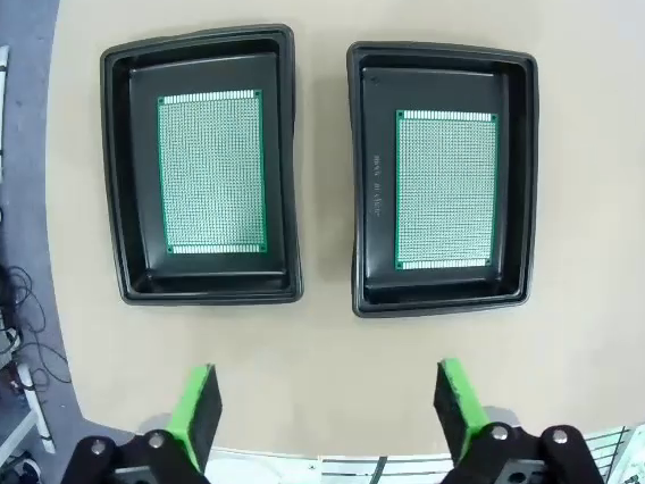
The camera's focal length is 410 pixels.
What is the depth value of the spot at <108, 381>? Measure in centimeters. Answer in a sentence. The depth of the spot at <108, 381> is 34.0 cm.
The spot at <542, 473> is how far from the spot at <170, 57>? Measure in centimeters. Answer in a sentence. In the real scene, the spot at <170, 57> and the spot at <542, 473> are separated by 30.6 cm, point to point.
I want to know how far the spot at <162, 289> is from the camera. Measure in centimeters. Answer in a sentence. The camera's distance to the spot at <162, 289> comes out to 29.6 cm.
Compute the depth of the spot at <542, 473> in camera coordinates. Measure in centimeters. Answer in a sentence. The depth at the spot at <542, 473> is 8.5 cm.
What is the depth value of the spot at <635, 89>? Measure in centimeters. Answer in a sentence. The camera sees the spot at <635, 89> at a depth of 27.4 cm.
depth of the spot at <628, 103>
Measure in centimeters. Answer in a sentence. From the viewpoint of this photo, the spot at <628, 103> is 27.8 cm away.
